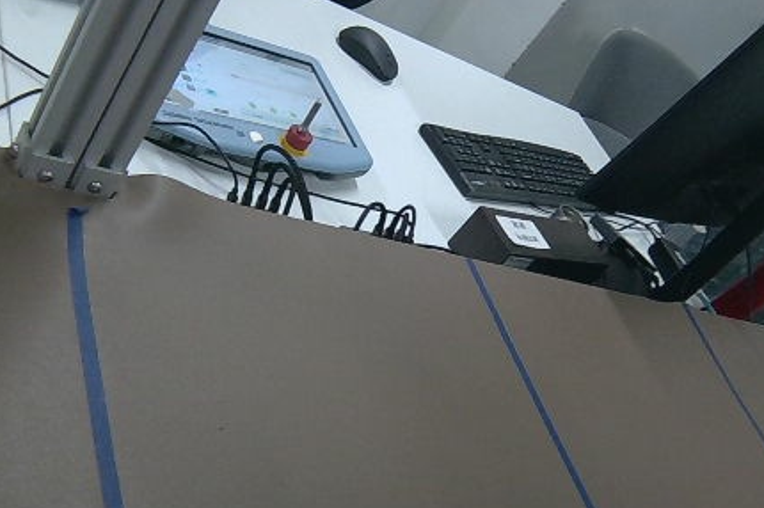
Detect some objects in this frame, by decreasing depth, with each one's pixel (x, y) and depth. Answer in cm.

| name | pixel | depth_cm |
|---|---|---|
| gray chair | [633, 79] | 217.1 |
| black computer mouse | [366, 47] | 125.4 |
| black keyboard | [485, 167] | 124.5 |
| black box | [549, 246] | 106.4 |

